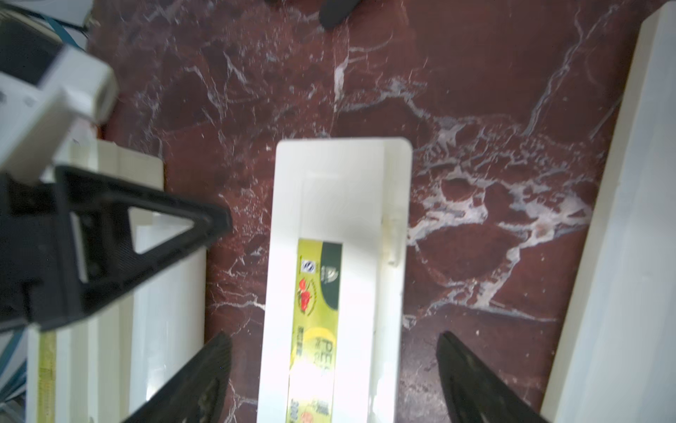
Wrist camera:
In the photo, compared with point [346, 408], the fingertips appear higher.
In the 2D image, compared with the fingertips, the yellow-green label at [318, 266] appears higher.
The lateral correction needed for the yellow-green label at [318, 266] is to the left.
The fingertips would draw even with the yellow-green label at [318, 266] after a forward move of 6cm.
